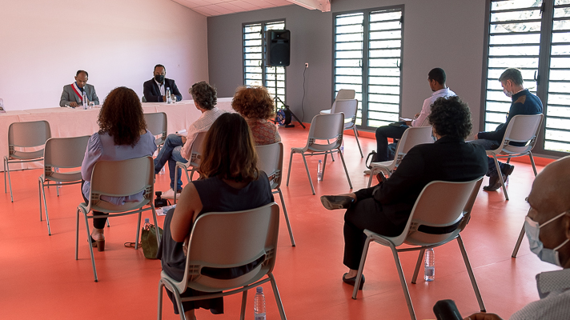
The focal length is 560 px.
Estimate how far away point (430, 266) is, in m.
3.838
